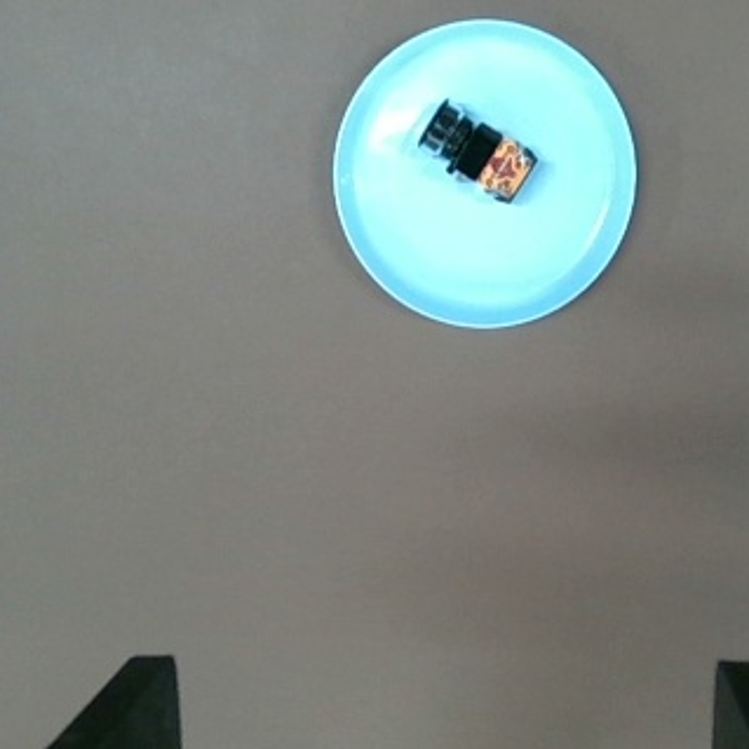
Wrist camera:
Can you estimate how wide the white plate actually is? I need it in metres. Number only. -> 0.185
How far back from the lens is the white plate? I need it in metres. Number only. -> 0.581
